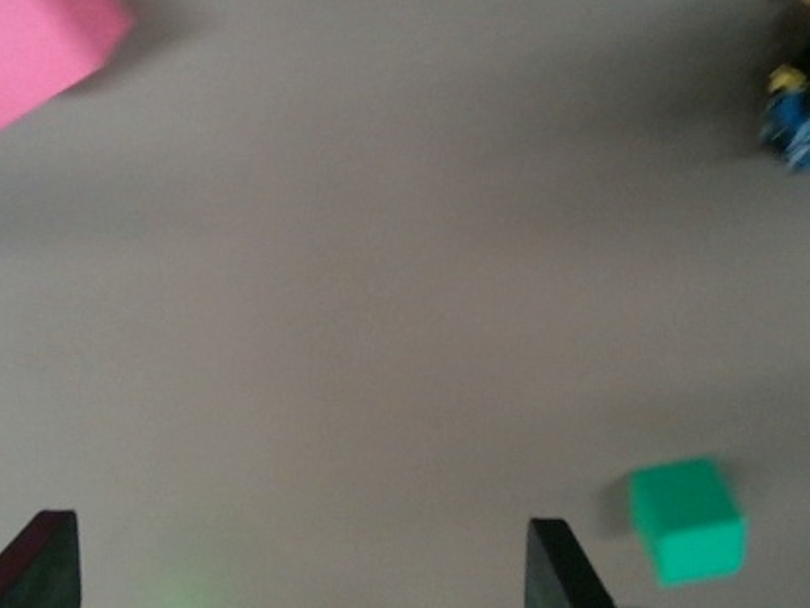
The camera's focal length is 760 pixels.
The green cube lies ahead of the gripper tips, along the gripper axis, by 11 inches.
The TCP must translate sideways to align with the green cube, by 8 inches right.
